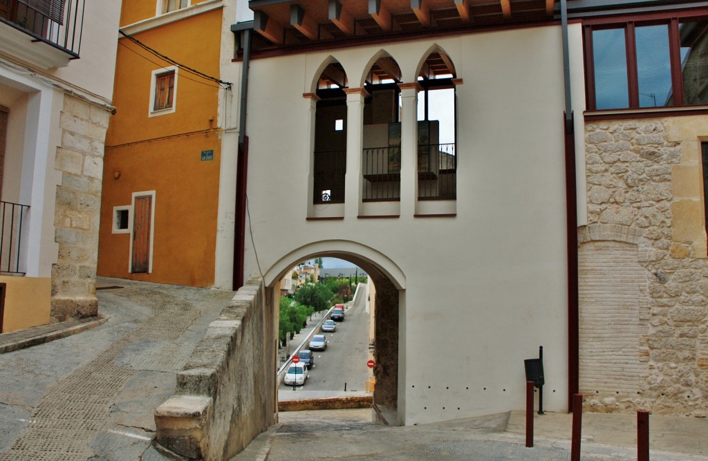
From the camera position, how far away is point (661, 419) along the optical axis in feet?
29.0

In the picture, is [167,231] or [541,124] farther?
[167,231]

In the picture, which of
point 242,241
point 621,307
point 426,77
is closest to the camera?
point 621,307

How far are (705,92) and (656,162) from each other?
53.3 inches

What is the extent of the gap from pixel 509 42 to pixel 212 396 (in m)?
7.46

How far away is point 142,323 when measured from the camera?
8586 mm

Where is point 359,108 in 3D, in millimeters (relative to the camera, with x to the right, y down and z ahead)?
(102, -2119, 10977)

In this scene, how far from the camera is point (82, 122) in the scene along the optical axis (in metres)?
8.54

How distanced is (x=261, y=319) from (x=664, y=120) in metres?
7.02

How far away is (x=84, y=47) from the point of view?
28.1ft

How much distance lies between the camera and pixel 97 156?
8.75 metres

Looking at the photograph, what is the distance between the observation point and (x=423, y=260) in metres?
10.3

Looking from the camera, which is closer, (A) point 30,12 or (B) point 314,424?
(A) point 30,12

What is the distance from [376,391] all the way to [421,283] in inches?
232

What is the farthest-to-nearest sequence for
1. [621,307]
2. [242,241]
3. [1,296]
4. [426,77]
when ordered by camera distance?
1. [426,77]
2. [242,241]
3. [621,307]
4. [1,296]

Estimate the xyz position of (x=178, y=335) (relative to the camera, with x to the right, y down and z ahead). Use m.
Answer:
(-2.27, 1.36, 8.17)

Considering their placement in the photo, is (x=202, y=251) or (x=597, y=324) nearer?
(x=597, y=324)

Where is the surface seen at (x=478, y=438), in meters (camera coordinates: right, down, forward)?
(1.58, 2.63, 7.96)

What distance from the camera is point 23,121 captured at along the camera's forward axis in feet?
26.5

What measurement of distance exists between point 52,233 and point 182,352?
2.36m

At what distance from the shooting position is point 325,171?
13.0 metres

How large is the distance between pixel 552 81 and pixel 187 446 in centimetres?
776

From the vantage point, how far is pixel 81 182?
8500 mm
